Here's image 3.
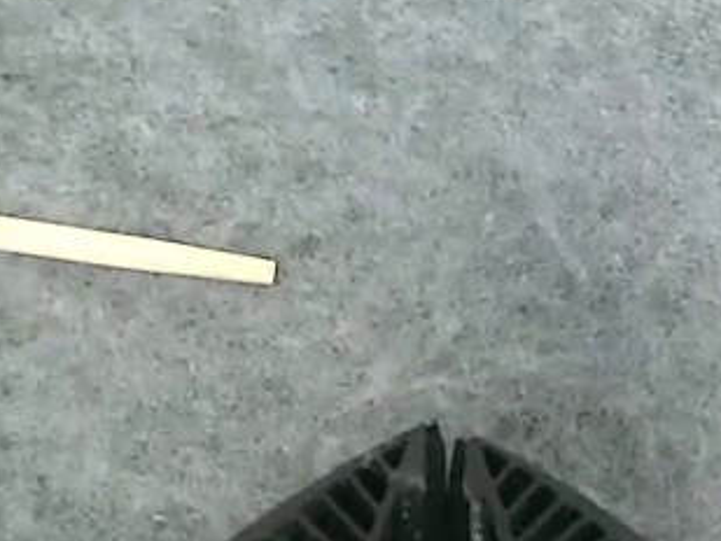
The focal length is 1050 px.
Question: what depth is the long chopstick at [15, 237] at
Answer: Around 18.8 centimetres.

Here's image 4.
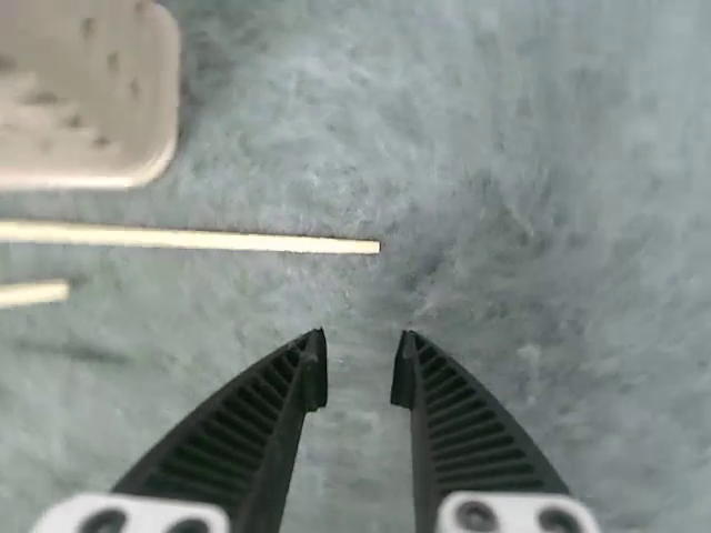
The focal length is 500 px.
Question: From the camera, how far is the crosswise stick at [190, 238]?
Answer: Around 18.9 centimetres.

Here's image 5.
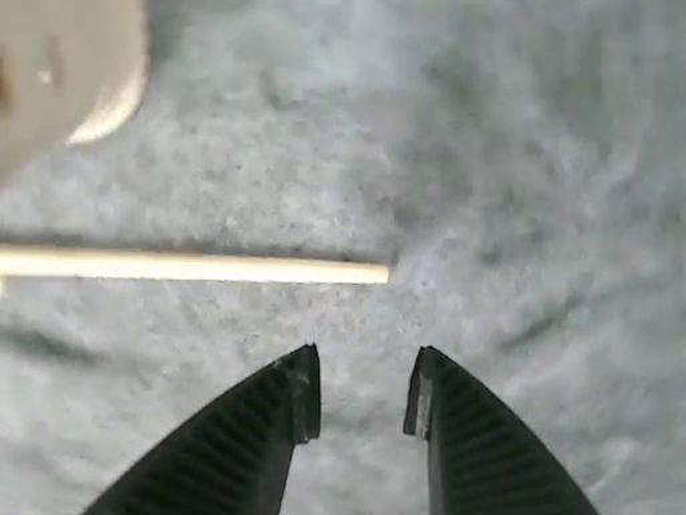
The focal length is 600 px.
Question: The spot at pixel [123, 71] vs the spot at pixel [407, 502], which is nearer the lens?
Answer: The spot at pixel [123, 71].

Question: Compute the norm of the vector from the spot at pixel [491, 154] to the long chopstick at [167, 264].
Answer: Around 8.1 centimetres.

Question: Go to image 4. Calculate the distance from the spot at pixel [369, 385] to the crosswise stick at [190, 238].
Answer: Around 8.7 centimetres.

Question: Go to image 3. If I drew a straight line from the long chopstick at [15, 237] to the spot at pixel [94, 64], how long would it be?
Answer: Around 3.5 centimetres.

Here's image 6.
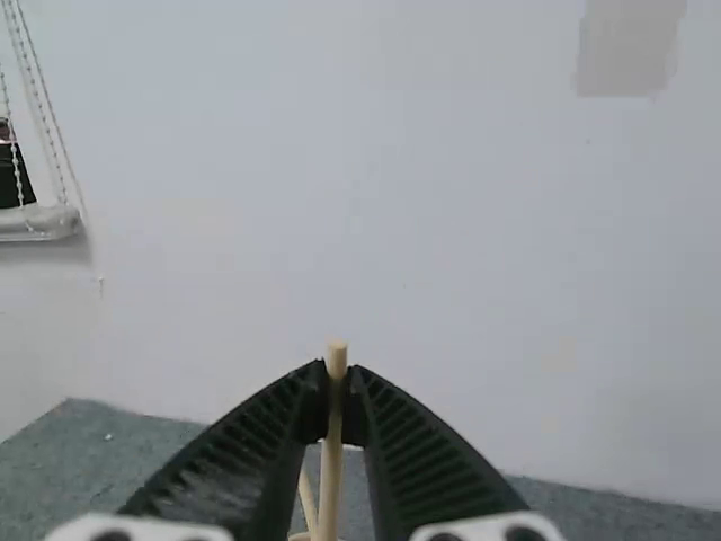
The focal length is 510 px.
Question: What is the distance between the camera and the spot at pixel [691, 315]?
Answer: Around 38.8 centimetres.

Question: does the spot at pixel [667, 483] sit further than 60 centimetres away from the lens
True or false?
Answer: False.

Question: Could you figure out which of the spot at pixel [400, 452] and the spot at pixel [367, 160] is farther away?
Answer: The spot at pixel [367, 160].

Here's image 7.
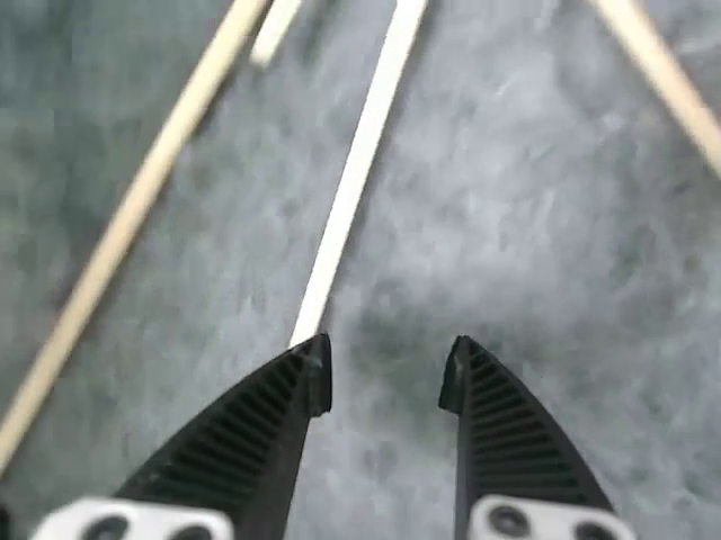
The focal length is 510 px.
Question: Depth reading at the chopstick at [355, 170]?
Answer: Around 12.3 centimetres.

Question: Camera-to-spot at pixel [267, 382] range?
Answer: Around 10.7 centimetres.

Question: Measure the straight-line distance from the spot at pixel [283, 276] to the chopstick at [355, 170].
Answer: Around 3.4 centimetres.

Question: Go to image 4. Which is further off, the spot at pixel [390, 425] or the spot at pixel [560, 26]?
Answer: The spot at pixel [560, 26].

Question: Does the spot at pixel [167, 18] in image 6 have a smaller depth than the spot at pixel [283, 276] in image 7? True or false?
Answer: False.

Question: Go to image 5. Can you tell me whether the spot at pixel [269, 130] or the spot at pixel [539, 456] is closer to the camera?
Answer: The spot at pixel [539, 456].

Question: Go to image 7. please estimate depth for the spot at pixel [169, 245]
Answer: Around 13.1 centimetres.

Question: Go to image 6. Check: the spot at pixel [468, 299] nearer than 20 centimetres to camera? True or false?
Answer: False.

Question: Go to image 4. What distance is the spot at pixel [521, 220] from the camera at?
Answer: Around 19.9 centimetres.

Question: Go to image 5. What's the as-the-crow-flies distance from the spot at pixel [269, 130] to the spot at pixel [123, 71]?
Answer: Around 3.2 centimetres.

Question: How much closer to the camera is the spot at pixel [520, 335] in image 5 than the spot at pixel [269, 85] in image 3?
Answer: 4.9 centimetres.

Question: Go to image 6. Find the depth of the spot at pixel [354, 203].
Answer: Around 46.0 centimetres.

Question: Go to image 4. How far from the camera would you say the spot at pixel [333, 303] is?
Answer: Around 19.0 centimetres.

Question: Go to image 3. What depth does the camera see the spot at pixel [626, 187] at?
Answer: Around 21.3 centimetres.

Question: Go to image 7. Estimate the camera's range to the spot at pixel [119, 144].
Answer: Around 12.4 centimetres.

